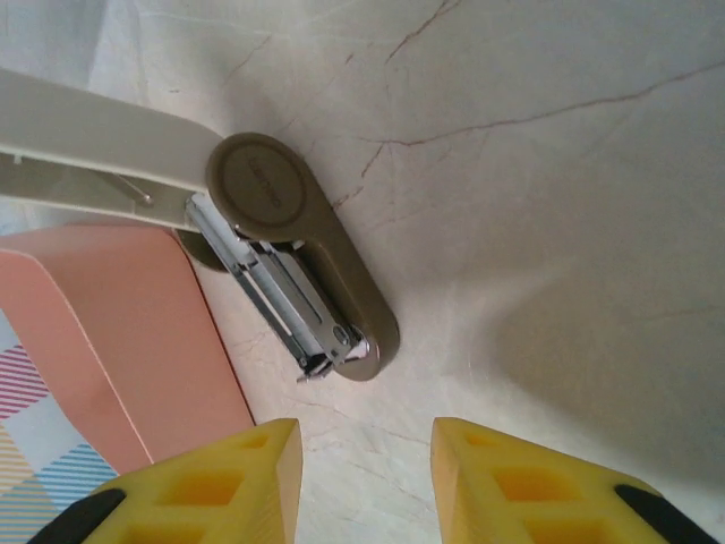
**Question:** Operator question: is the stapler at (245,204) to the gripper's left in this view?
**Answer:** yes

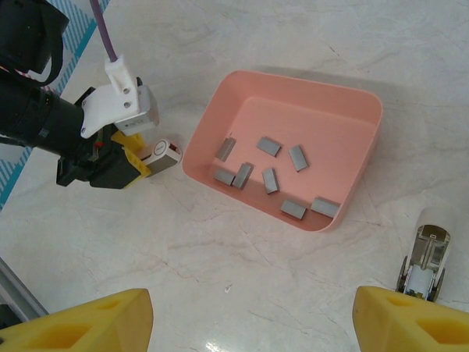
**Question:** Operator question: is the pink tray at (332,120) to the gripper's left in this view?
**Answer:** no

